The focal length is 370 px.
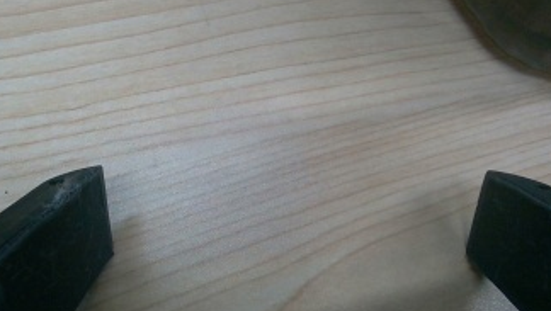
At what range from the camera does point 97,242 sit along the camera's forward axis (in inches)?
3.00

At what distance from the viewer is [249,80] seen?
12.0cm

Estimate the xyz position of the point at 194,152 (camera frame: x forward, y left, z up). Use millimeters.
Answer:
(107, 24, 1)

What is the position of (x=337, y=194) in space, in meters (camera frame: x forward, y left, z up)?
(0.104, -0.017, -0.011)

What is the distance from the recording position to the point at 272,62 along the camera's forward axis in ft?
0.407

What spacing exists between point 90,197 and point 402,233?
7.7cm

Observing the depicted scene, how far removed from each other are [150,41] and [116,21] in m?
0.016

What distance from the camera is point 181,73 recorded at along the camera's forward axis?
0.120m

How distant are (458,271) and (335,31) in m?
0.085

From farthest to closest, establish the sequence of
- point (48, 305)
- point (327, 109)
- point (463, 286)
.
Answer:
1. point (327, 109)
2. point (463, 286)
3. point (48, 305)

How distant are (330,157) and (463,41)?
0.067 meters

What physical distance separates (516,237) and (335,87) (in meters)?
0.067

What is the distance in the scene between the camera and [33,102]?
0.368ft

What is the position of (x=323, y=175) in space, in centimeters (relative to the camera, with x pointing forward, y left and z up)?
(10.6, -1.4, -0.6)

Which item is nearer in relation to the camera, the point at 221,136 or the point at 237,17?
the point at 221,136

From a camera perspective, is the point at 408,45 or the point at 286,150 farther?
the point at 408,45

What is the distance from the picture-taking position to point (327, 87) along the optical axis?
12.1 centimetres

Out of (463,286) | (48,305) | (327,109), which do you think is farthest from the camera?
(327,109)

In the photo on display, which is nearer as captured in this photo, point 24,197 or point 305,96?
point 24,197

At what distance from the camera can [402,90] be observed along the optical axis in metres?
0.121

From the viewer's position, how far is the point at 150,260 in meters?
0.092

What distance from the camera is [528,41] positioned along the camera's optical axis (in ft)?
0.426

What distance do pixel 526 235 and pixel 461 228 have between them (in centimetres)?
3.1
